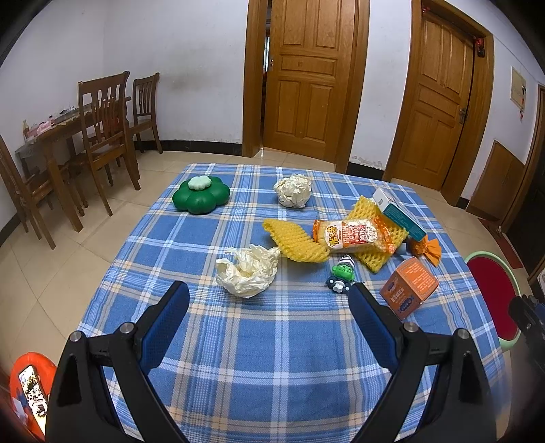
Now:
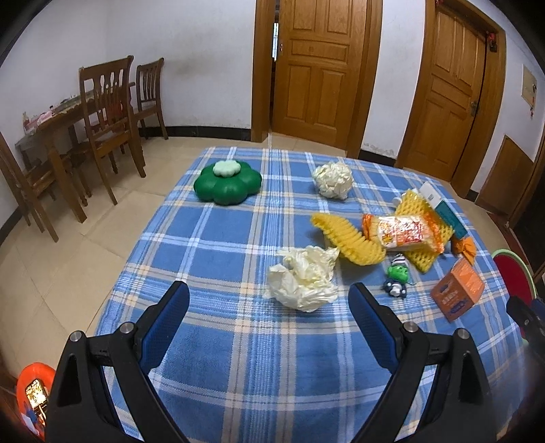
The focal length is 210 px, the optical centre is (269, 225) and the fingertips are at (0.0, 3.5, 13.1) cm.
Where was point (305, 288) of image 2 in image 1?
[242, 277]
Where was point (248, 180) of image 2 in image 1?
[217, 193]
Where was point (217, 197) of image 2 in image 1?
[189, 208]
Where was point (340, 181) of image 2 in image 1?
[296, 191]
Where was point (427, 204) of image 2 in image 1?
[378, 209]
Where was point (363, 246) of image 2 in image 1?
[304, 246]
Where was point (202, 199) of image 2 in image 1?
[179, 209]
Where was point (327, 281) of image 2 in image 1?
[262, 273]
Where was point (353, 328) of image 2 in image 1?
[292, 317]
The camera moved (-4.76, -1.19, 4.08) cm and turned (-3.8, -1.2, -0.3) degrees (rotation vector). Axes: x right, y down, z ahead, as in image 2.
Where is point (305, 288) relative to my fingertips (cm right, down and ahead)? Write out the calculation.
Match in image 1: (242, 277)
Lens distortion: small
With the camera's turn undone = (242, 277) rotated by (3.8, 1.2, 0.3) degrees = (247, 262)
Disparity in x = 247 - 305 = -58 px
Pixels from centre = 247 - 269 = -22 px
Depth = (focal length * move right - pixels from centre * move ahead) / disparity = (210 * (-4.76) - (-22) * 4.08) / (-58) = (-999.6 - (-89.76)) / (-58) = -909.84 / (-58) = 15.7 cm
Right of the camera: about 2.7 cm
Down from the camera: about 4.9 cm
Offset = (right, down, depth) - fingertips = (2.7, 4.9, 15.7) - (0.0, 3.5, 13.1) = (2.7, 1.4, 2.6) cm
Would closing now pinch that exact spot? no
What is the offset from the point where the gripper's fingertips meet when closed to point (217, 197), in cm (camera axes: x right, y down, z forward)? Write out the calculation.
Match in image 1: (189, 208)
Lens distortion: too large to triangulate
Depth: about 26.2 cm
Right of the camera: about -6.8 cm
Down from the camera: about -3.6 cm
Offset = (right, down, depth) - fingertips = (-6.8, -3.6, 26.2) - (0.0, 3.5, 13.1) = (-6.8, -7.1, 13.1) cm
Would closing now pinch that exact spot? no
